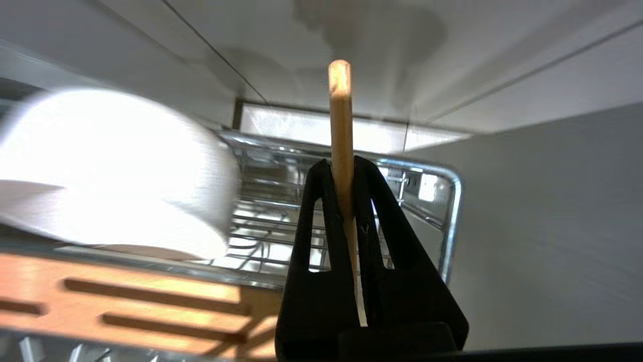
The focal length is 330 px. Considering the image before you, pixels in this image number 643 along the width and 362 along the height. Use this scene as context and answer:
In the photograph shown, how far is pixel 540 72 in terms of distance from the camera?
286 mm

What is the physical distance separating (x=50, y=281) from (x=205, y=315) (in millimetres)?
98

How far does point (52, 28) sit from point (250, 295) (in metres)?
0.272

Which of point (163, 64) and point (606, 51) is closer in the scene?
point (606, 51)

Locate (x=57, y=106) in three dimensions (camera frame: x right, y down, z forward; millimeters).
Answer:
(-125, -38, 155)

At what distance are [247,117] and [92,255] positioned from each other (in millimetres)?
550

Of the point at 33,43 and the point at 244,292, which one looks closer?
the point at 244,292

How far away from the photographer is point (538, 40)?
9.34 inches

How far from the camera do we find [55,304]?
0.196m

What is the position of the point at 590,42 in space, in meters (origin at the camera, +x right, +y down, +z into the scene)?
(0.189, -0.100, 0.228)

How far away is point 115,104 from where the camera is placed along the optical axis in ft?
0.500

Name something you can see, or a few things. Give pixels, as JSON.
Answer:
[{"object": "chopstick", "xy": [340, 110]}]

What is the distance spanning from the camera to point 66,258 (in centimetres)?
19.5

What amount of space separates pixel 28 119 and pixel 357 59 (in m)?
0.275

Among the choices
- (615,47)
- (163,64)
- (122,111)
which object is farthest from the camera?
(163,64)

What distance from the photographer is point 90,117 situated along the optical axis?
15.3 cm

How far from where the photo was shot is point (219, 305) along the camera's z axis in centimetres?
18.6

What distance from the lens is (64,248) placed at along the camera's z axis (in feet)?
0.651
